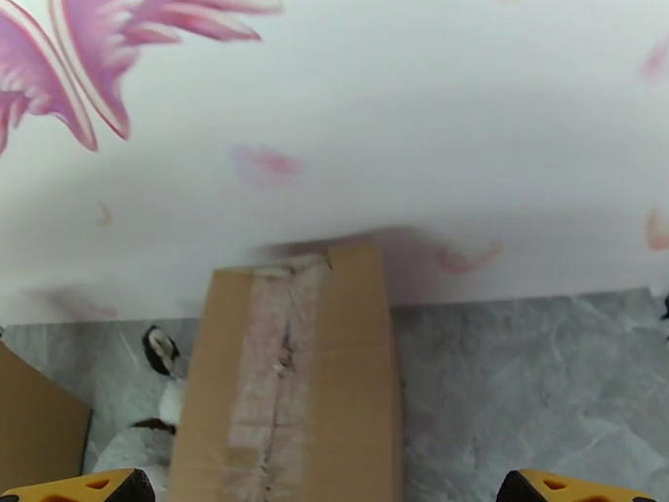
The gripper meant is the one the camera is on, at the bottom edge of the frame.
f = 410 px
**tcp to the box seen at (285, 493) along the approach axis, how far**
Approx. 7.0 centimetres

**How big is the sideways gap from the hand to the box seen at (285, 493), and which way?**
2.3 centimetres left

